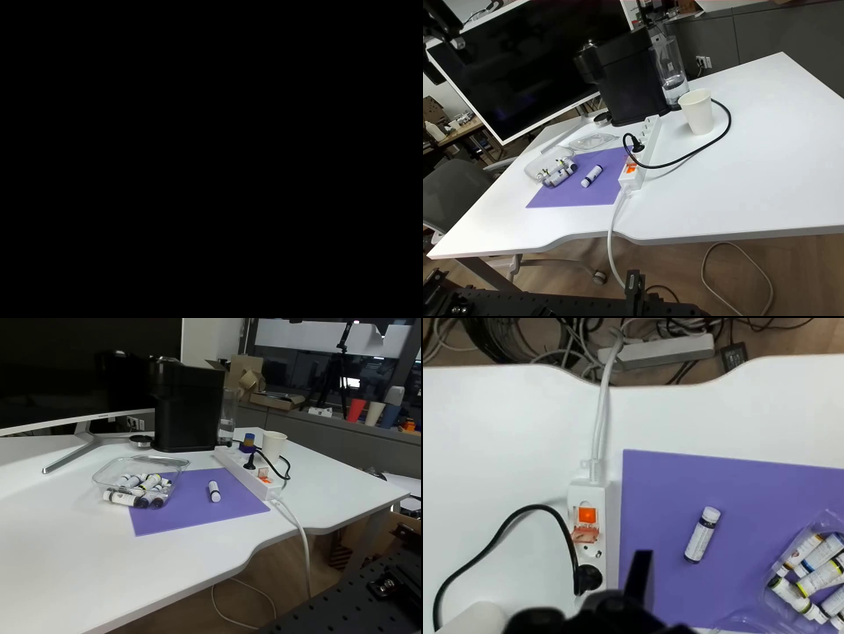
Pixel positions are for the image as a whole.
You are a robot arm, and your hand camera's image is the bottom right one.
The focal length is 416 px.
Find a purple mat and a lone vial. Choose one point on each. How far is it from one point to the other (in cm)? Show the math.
Purple mat: at (743, 484), depth ≈ 54.2 cm
Lone vial: at (702, 535), depth ≈ 54.4 cm
Gap in the image plane ≈ 8.7 cm
Depth gap = 54.4 - 54.2 = 0.2 cm
Straight-line distance = √(gap in the image plane² + depth gap²) = √(8.7² + 0.2²) = 8.7 cm
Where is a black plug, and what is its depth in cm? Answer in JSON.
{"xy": [589, 577], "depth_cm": 53.8}
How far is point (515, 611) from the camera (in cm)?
62.0
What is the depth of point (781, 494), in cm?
54.5
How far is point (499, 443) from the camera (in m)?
0.535
